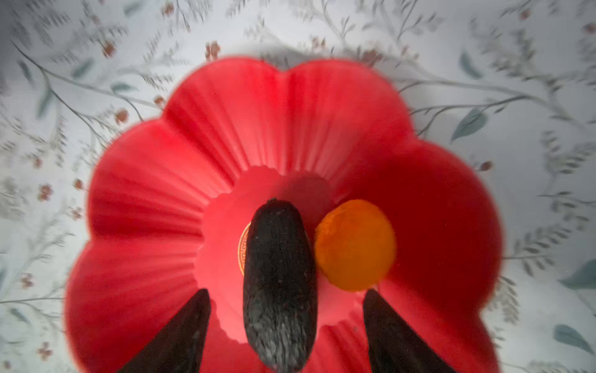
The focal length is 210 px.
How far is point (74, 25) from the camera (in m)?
0.23
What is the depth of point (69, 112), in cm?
21.7
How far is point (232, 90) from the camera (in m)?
0.15
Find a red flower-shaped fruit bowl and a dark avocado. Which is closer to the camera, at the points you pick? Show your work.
Red flower-shaped fruit bowl: pixel (305, 135), depth ≈ 15.7 cm
Dark avocado: pixel (280, 268), depth ≈ 11.9 cm
Depths: 11.9 < 15.7
Closer to the camera: dark avocado
